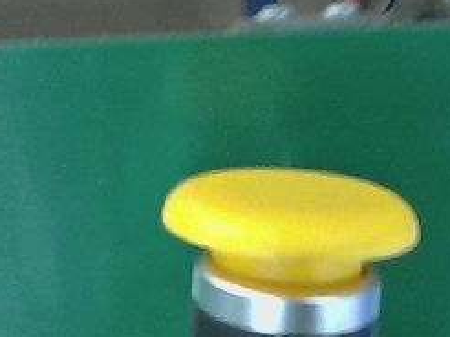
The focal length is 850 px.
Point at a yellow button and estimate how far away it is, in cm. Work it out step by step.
Position in the image: (280, 229)
Edge pixels: (164, 225), (418, 238)
Size in pixels = √((418 - 164)² + (238 - 225)²) = 254 px
Physical size ≈ 4.2 cm
Distance from the camera = focal length · physical size / size in pixels = 850 · 4.2 / 254 = 14.1 cm
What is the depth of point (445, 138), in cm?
18.4
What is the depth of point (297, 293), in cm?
13.1
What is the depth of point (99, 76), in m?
0.179
